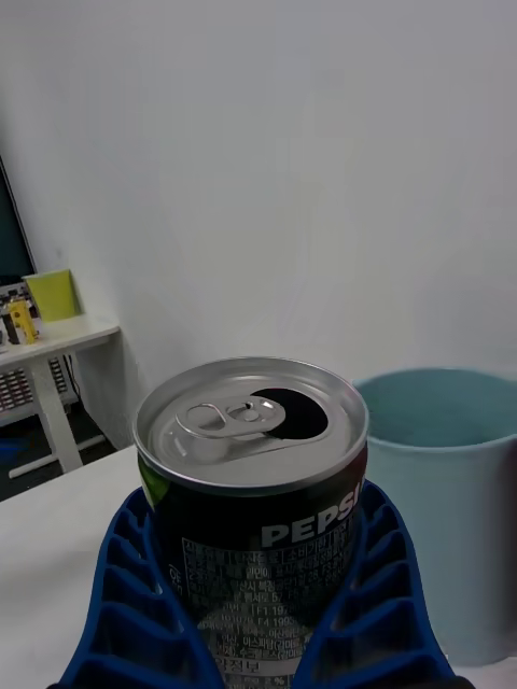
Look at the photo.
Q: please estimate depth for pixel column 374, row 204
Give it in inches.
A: 18.6 in
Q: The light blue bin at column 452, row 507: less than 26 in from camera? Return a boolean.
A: true
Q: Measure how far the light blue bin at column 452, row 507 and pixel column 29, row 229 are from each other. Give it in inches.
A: 115.8 in
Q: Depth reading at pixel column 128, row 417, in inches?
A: 77.0 in
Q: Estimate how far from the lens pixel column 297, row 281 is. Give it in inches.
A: 24.7 in
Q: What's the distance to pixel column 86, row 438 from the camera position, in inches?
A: 110.9 in
